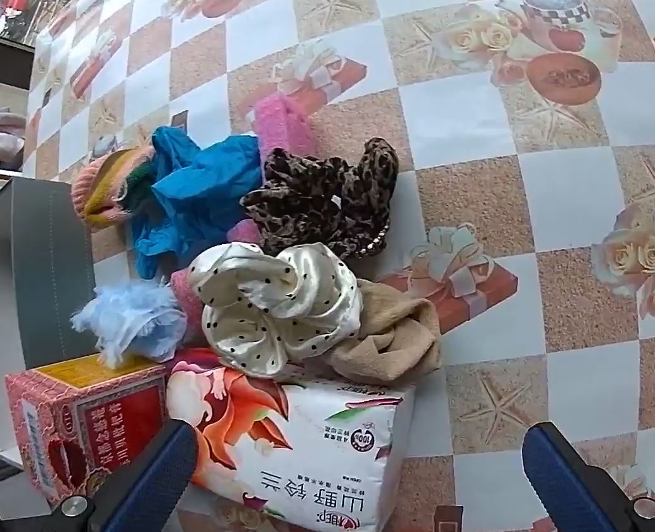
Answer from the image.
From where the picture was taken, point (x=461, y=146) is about 231 mm away.
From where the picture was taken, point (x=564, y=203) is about 206 mm away.
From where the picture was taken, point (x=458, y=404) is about 229 mm away.
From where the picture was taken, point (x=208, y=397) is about 221 mm away.
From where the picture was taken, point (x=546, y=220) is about 211 mm away.
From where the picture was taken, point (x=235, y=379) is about 217 mm away.
